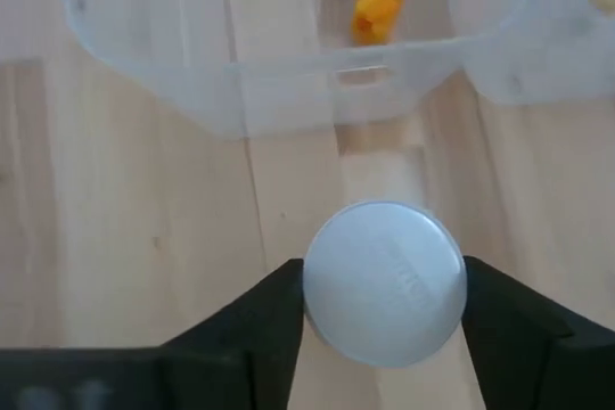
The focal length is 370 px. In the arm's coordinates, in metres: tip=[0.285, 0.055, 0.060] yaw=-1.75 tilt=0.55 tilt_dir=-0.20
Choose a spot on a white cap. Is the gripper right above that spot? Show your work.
White cap: at (384, 279)
Where the gripper would land: (370, 269)
Offset right in the image ≈ 0.003 m
Offset up in the image ≈ -0.004 m
Image right, in the arm's axes = (cos(yaw), sin(yaw)) = (cos(-1.75), sin(-1.75)) = (-0.178, -0.984)
Image up, in the arm's axes = (-sin(yaw), cos(yaw)) = (0.984, -0.178)
Move = offset right × image right + offset up × image up = 0.003 × (-0.178, -0.984) + (-0.004) × (0.984, -0.178) = (-0.004, -0.002) m
New position = tip + move = (0.285, 0.055) + (-0.004, -0.002) = (0.281, 0.053) m
Length of the move = √((-0.004)² + (-0.002)²) = 0.004 m
Lined up (within 0.02 m)? 0.004 < 0.02, so yes
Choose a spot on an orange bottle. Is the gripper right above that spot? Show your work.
Orange bottle: at (363, 24)
Where the gripper would land: (370, 269)
Offset right in the image ≈ 0.004 m
Offset up in the image ≈ 0.124 m
Image right, in the arm's axes = (cos(yaw), sin(yaw)) = (cos(-1.75), sin(-1.75)) = (-0.178, -0.984)
Image up, in the arm's axes = (-sin(yaw), cos(yaw)) = (0.984, -0.178)
Move = offset right × image right + offset up × image up = 0.004 × (-0.178, -0.984) + 0.124 × (0.984, -0.178) = (0.121, -0.026) m
New position = tip + move = (0.285, 0.055) + (0.121, -0.026) = (0.406, 0.029) m
Length of the move = √(0.121² + (-0.026)²) = 0.124 m
Lined up (within 0.02 m)? 0.124 ≥ 0.02, so no
